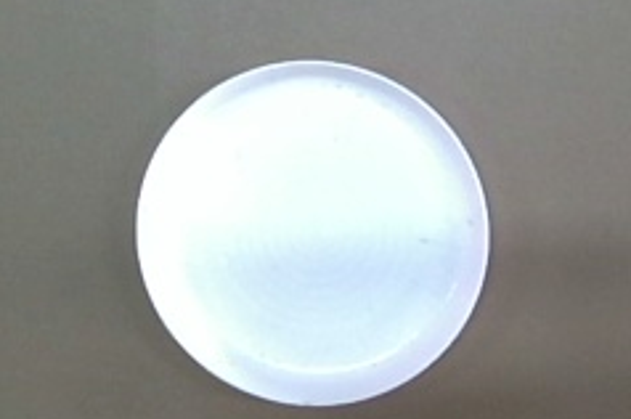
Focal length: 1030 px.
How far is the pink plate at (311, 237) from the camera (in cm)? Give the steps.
True size ≈ 18.6 cm
Opposite edges: (136, 234), (489, 234)
Size in the image = 489 − 136 = 353 px
Depth = focal length × true size / size in the image = 1030 × 18.6 / 353 = 54.3 cm
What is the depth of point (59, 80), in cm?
53.8
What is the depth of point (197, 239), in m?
0.555
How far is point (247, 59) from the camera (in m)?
0.539
